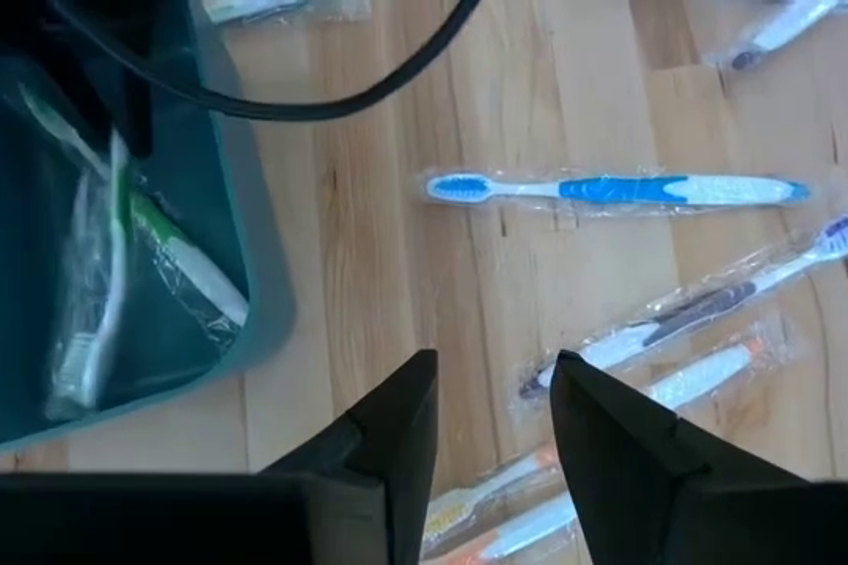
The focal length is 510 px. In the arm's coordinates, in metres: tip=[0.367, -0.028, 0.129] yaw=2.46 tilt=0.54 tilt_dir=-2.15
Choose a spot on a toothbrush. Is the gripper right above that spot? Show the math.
Toothbrush: pixel (464, 187)
Going straight down, the gripper lands at: (488, 371)
Error right in the picture ~ -0.011 m
Error up in the picture ~ 0.088 m
Picture right, in the arm's axes = (cos(yaw), sin(yaw)) = (cos(2.46), sin(2.46)) = (-0.777, 0.630)
Picture up, in the arm's axes = (-sin(yaw), cos(yaw)) = (-0.630, -0.777)
Move = error right * picture right + error up * picture up = -0.011 * (-0.777, 0.630) + 0.088 * (-0.630, -0.777) = (-0.047, -0.075) m
Goal = tip + move = (0.367, -0.028) + (-0.047, -0.075) = (0.320, -0.103) m
Distance to move = sqrt((-0.047)**2 + (-0.075)**2) = 0.089 m
Lined up (within 0.02 m)? 0.089 >= 0.02, so no
